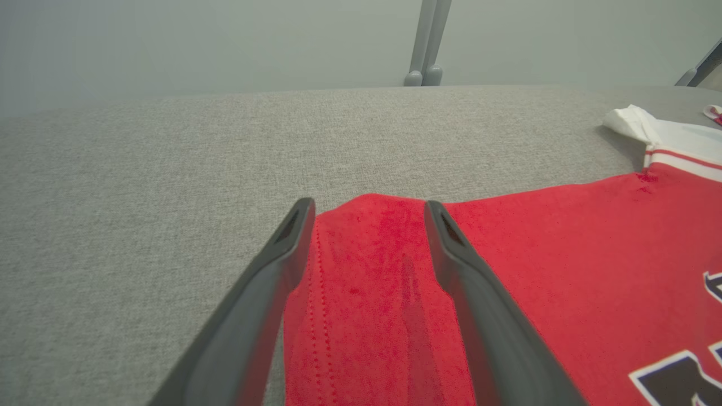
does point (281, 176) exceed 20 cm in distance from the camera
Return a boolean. false
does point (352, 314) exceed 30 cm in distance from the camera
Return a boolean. false
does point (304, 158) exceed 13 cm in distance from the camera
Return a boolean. true
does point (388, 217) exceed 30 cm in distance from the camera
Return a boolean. false
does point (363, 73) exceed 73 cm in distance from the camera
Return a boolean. false
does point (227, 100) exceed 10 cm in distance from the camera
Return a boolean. true
